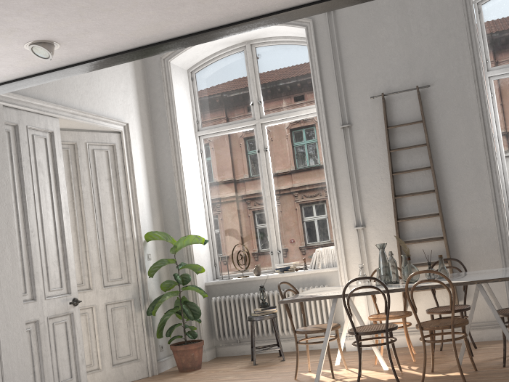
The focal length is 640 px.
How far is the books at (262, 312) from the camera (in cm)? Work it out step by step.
Edges: (251, 313), (277, 311)
Physical span ≈ 29.2 cm
Span in the image = √((277 − 251)² + (313 − 311)²) = 26 px
Distance from the camera = focal length × physical span / span in the image = 640 × 29.2 / 26 = 718.8 cm
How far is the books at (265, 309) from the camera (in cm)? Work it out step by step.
Edges: (253, 310), (276, 309)
Physical span ≈ 26.3 cm
Span in the image = √((276 − 253)² + (310 − 309)²) = 23 px
Distance from the camera = focal length × physical span / span in the image = 640 × 26.3 / 23 = 731.8 cm
